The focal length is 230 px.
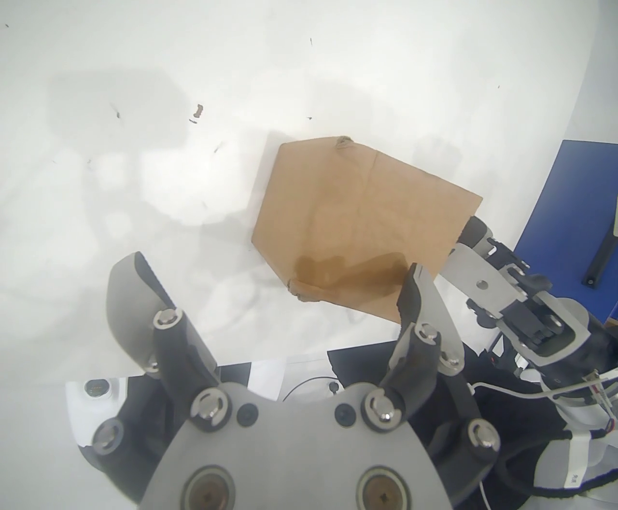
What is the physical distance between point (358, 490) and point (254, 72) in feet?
0.651

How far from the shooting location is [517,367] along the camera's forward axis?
2317 millimetres

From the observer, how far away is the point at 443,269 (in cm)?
13.4

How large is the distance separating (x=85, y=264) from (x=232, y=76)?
0.154 meters

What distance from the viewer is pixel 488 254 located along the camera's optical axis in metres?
0.203

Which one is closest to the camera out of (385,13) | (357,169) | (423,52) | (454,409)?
(454,409)

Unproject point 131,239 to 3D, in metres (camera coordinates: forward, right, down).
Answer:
(0.151, -0.113, -0.010)

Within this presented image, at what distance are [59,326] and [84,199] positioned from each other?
94 millimetres

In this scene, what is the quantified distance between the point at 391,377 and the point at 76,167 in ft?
0.616

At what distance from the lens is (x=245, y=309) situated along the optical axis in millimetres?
209

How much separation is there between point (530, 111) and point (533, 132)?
34 millimetres

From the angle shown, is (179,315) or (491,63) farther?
(491,63)

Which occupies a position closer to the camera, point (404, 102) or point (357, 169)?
point (357, 169)

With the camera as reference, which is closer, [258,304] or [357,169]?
[357,169]

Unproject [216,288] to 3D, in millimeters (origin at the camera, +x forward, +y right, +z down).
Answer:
(190, -69, 28)

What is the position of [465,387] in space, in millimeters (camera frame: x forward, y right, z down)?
(75, 56, 45)

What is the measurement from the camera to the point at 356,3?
0.150 metres

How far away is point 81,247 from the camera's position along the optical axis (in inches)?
5.51

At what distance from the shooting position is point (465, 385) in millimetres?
76

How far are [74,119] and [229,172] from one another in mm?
88

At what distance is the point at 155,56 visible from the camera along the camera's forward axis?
0.396ft

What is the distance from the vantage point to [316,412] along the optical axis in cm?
5.8

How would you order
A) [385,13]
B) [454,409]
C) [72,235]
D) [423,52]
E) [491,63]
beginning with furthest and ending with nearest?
[491,63], [423,52], [385,13], [72,235], [454,409]
